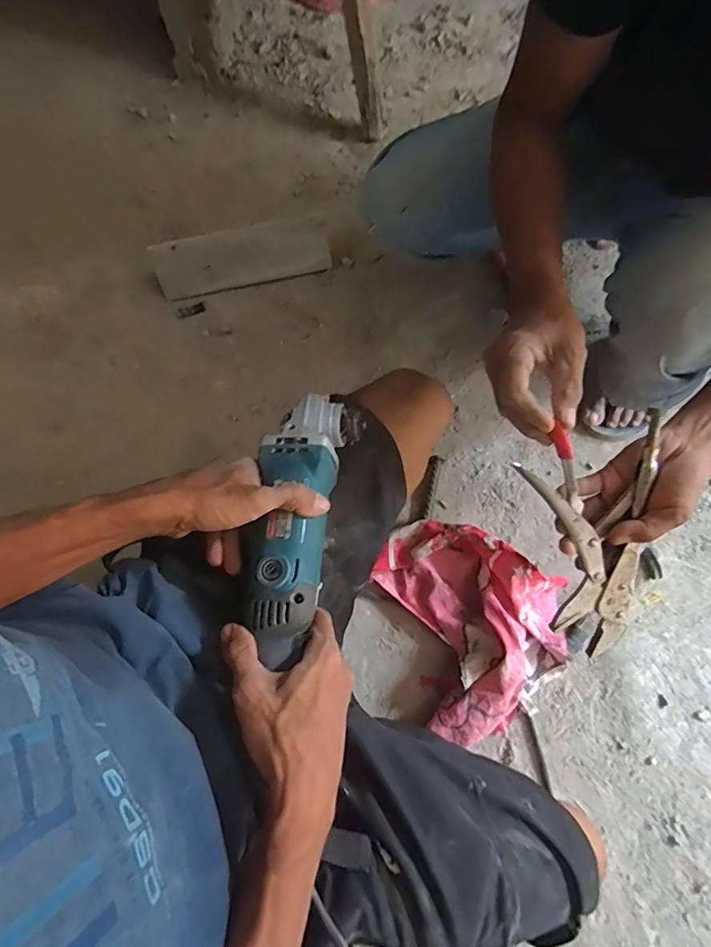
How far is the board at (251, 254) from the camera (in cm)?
87.7
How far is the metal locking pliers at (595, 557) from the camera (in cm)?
43.7
